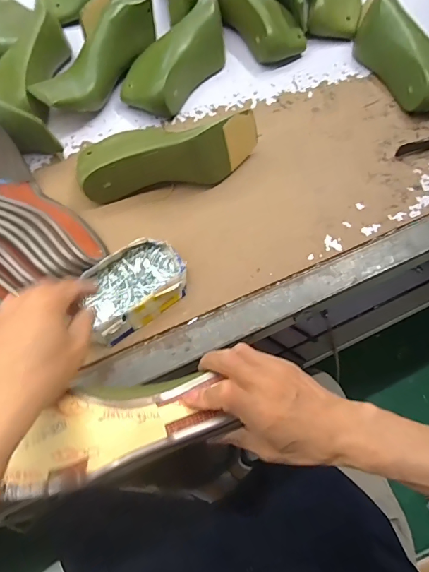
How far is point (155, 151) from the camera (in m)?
0.47
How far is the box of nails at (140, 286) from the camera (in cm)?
44.5
